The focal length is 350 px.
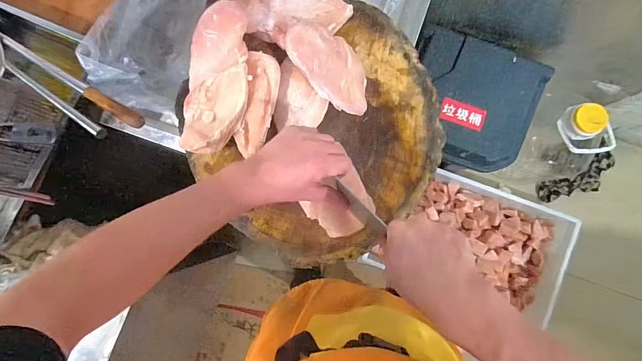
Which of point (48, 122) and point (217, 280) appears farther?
point (217, 280)

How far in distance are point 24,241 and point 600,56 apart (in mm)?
1379

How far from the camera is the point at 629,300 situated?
4.595 ft

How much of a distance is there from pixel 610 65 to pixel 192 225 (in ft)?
3.646

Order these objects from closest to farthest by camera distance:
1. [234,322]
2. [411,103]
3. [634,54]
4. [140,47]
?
[411,103]
[140,47]
[634,54]
[234,322]

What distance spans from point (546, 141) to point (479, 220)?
1.233 feet

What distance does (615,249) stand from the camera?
1418 millimetres

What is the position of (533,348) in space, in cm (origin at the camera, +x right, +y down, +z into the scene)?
(16.9, 13.4, 27.8)

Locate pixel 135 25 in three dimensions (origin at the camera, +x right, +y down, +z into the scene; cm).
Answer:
(-37.4, -31.2, 70.2)

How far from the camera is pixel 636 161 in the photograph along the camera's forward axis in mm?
1306

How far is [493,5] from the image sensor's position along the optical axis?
33.67 inches

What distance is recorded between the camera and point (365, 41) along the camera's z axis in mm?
575

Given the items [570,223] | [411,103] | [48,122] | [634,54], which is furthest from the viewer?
[570,223]

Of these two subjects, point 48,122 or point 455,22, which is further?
point 455,22

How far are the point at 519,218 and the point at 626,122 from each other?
442 millimetres

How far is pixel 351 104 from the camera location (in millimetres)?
551

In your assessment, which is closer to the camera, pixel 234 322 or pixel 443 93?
pixel 443 93

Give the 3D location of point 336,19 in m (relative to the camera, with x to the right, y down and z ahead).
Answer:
(0.025, -0.257, 0.556)

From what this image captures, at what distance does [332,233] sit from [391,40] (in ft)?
1.081

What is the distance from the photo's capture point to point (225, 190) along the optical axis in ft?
1.309

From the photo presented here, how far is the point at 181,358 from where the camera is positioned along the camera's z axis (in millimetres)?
1182

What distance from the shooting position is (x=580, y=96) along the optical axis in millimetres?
1069

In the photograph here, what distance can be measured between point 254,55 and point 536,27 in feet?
2.481
